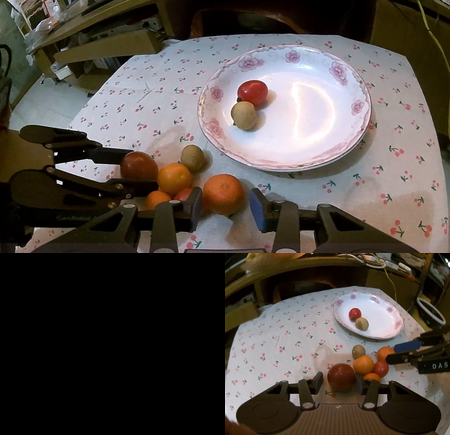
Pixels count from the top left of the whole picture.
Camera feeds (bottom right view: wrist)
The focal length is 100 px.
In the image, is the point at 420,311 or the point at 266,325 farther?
the point at 420,311

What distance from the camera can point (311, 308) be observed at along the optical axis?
0.884 feet

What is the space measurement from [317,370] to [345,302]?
0.643 feet

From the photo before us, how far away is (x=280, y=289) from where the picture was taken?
0.294 meters

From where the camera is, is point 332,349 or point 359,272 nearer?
point 332,349

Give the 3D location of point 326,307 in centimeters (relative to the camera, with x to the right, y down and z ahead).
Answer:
(-3.3, -11.8, 27.4)

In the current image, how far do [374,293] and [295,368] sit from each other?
382 millimetres

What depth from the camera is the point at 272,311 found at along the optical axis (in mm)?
255

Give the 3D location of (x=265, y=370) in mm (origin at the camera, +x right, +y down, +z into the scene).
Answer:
(-137, 39, 159)

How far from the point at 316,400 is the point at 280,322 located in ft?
0.674

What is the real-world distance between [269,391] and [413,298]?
0.820 metres

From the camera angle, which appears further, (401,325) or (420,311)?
(420,311)

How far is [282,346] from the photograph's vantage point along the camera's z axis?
0.194 metres

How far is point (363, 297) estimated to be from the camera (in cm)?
28.3

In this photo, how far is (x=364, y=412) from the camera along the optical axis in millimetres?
51

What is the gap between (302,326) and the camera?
0.228 m

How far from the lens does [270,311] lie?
256mm
